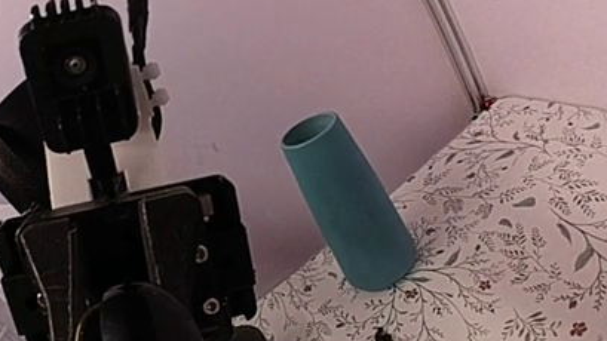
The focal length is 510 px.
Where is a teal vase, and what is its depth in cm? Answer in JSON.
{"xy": [364, 230], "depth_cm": 55.8}
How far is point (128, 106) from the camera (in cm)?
17.2
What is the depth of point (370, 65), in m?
0.775
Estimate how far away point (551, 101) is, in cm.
68.9
